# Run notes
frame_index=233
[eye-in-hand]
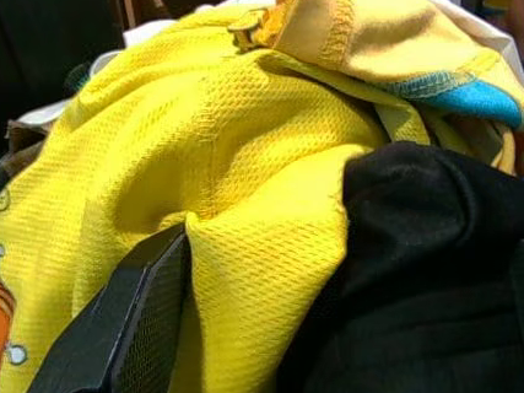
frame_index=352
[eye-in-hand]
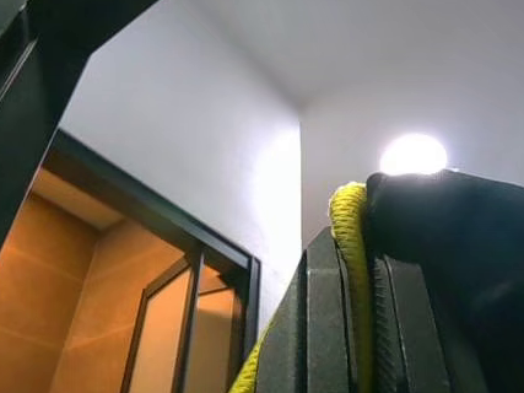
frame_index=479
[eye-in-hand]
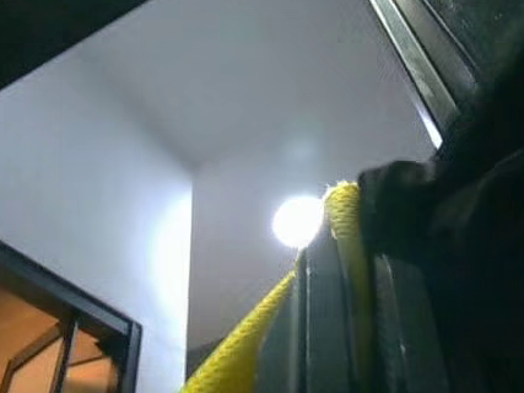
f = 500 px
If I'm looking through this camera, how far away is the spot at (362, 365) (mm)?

around 71 mm

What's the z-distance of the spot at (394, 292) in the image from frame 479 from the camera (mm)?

around 80 mm

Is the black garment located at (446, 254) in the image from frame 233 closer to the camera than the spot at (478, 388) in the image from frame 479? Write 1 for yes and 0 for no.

0

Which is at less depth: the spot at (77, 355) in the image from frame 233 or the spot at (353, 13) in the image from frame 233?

the spot at (77, 355) in the image from frame 233

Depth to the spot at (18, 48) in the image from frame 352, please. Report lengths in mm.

around 902 mm

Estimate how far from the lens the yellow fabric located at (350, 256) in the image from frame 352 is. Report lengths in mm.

around 91 mm

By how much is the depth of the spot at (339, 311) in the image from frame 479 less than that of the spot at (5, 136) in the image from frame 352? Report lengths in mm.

782 mm

